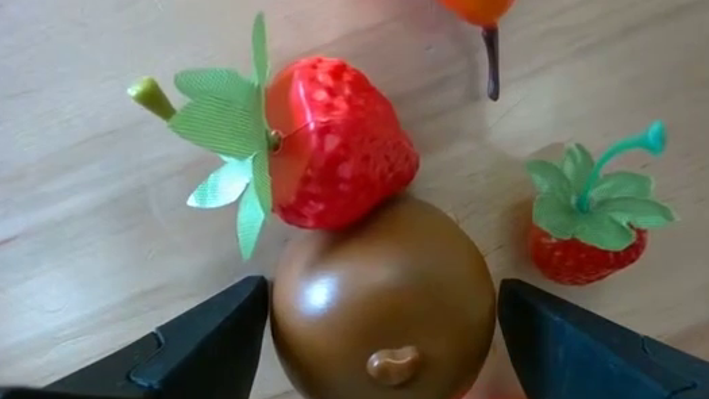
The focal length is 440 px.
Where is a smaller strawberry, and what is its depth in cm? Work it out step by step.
Position in the image: (597, 210)
Edges: (586, 148), (619, 270)
Apparent size = √((619 - 586)² + (270 - 148)²) = 126 px
True size ≈ 2.7 cm
Distance = focal length · true size / apparent size = 440 · 2.7 / 126 = 9.4 cm
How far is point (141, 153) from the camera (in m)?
0.096
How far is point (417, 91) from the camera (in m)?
0.095
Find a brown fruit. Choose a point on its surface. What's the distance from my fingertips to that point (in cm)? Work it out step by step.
Where the fingertips would meet: pixel (380, 302), depth ≈ 11.0 cm
Brown fruit: pixel (384, 296), depth ≈ 8.2 cm
Forward = object depth - fingertip depth = 8.2 - 11.0 = -2.8 cm
Right of the fingertips ≈ -0.2 cm
Down from the fingertips ≈ -0.6 cm
Straight-line distance = √(forward² + right² + down²) = √((-2.8)² + (-0.2)² + (-0.6)²) = 2.9 cm
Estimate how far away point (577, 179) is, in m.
0.094
